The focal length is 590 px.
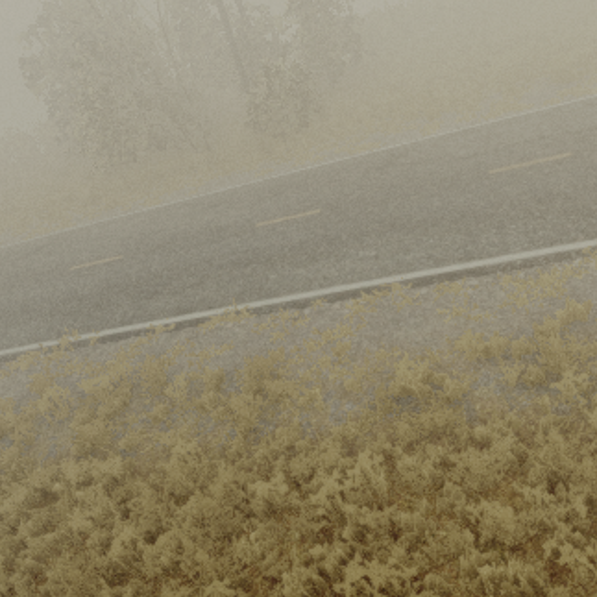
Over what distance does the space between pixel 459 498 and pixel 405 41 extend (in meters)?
25.0

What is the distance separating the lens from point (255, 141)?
75.1 ft

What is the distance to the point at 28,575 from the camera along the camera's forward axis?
8.35 metres

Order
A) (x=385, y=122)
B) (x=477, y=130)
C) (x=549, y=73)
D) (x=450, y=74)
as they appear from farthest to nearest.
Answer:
(x=450, y=74)
(x=385, y=122)
(x=549, y=73)
(x=477, y=130)

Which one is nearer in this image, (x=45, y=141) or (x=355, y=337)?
(x=355, y=337)

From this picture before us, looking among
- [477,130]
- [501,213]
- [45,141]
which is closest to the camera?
[501,213]

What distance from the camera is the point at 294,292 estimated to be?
40.3ft

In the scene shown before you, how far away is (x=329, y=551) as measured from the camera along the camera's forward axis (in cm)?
712

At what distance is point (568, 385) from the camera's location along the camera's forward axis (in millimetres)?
7845

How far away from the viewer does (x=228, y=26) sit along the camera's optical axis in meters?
23.1

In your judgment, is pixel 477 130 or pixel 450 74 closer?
pixel 477 130

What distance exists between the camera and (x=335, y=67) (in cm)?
2486

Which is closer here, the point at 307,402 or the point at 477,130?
the point at 307,402

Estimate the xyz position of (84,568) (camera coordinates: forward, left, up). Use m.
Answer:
(7.83, 2.90, -3.66)

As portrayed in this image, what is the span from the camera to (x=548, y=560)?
641cm

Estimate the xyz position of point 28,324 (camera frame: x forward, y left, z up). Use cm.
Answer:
(1509, 687, -69)

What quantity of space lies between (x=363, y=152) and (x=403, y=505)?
12.8 meters

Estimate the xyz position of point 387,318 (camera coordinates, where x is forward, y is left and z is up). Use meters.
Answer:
(10.81, -1.63, -0.39)

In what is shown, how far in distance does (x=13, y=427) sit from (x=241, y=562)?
21.4ft

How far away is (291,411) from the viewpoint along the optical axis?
9560 millimetres

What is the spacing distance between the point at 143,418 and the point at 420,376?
16.7ft

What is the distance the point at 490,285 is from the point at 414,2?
23.1m

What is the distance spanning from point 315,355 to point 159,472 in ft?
10.8
